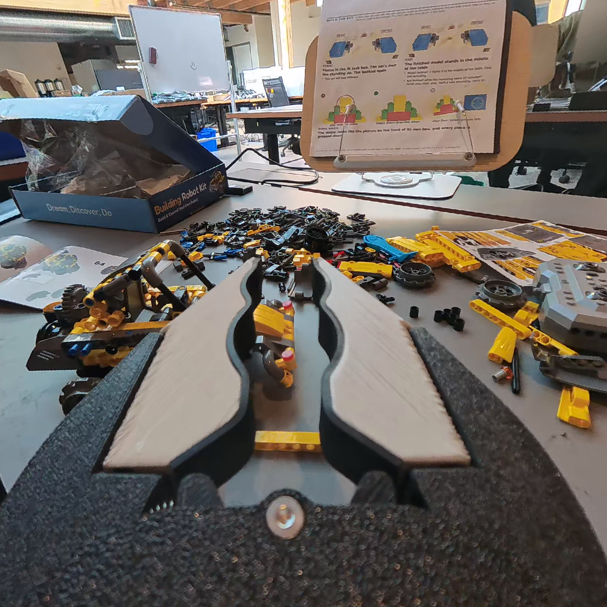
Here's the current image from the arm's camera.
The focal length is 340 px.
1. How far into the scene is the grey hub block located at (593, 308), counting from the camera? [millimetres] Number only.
252
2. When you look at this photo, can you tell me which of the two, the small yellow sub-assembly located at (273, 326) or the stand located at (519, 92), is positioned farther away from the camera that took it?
stand
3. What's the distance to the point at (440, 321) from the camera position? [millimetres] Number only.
302
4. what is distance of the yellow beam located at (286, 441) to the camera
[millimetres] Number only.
199
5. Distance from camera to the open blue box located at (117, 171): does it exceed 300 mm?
Yep.
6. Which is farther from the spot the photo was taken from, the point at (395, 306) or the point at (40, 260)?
point at (40, 260)
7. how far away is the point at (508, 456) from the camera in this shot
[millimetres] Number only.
67
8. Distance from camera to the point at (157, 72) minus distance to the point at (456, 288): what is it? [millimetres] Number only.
2516
